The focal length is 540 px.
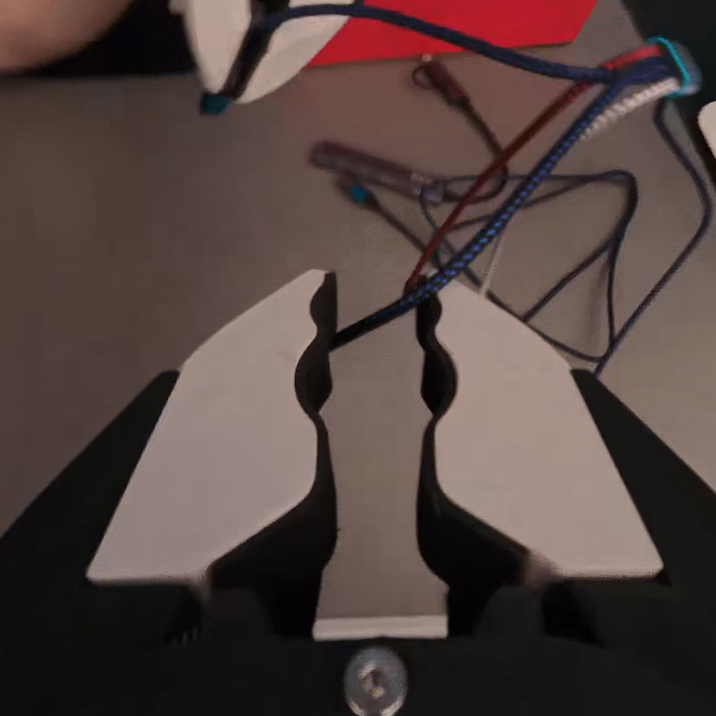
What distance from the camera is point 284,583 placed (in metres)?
0.077

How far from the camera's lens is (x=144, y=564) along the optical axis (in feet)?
0.225

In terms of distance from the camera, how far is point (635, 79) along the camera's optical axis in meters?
0.135

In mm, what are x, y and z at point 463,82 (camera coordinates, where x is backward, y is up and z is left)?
(-447, 245, -94)

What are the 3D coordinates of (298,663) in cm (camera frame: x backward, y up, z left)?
(-5.5, -2.9, 0.5)

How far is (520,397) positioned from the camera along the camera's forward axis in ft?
0.291

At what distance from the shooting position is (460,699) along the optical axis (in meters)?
0.052

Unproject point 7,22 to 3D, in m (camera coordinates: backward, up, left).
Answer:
(-0.361, 0.233, 0.240)

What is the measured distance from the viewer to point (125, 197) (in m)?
0.394

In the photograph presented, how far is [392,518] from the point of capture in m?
0.324

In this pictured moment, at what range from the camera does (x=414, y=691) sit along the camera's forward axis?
0.053 metres

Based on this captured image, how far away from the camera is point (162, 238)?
1.259 feet
